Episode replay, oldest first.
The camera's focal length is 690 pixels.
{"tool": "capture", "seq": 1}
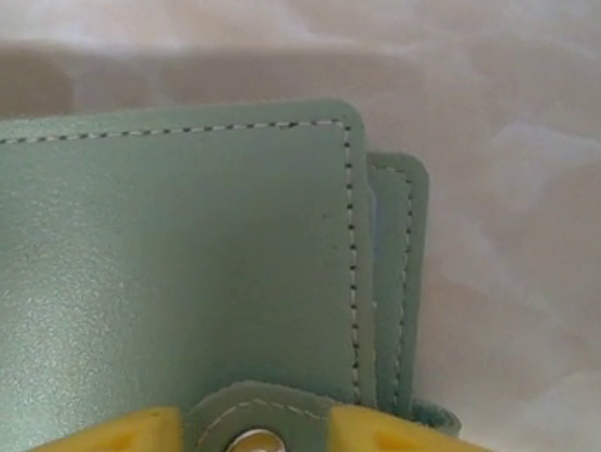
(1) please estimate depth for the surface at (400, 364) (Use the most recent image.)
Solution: roughly 11.2 cm
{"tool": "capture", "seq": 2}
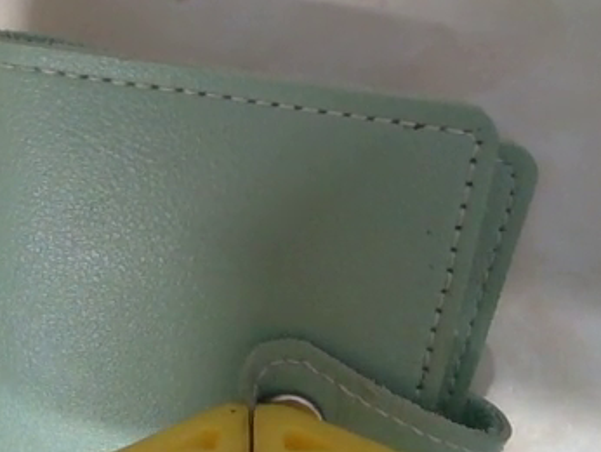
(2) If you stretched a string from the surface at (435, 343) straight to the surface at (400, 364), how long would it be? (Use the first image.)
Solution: roughly 0.9 cm
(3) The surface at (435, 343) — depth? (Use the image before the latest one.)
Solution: roughly 11.8 cm
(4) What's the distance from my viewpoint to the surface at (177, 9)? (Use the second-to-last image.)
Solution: roughly 11.0 cm
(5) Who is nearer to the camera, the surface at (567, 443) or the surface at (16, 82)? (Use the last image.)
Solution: the surface at (16, 82)
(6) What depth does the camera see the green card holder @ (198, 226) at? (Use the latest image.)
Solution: roughly 8.9 cm
